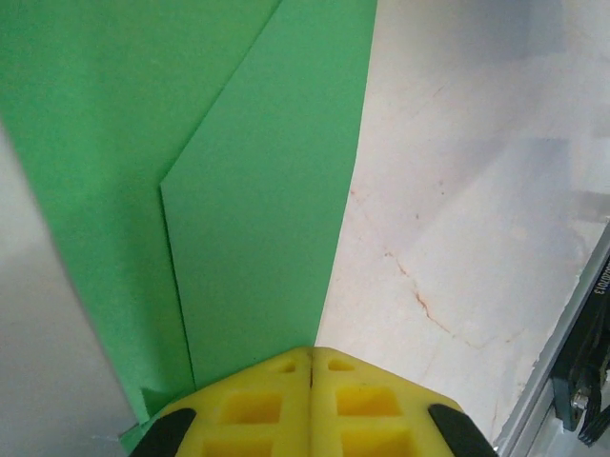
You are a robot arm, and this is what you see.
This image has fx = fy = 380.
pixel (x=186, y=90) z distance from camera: 6.5cm
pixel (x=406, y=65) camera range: 10.2cm
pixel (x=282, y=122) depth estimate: 7.9cm
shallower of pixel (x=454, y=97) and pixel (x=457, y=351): Pixel (x=454, y=97)
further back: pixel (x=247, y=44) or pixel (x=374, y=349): Pixel (x=374, y=349)
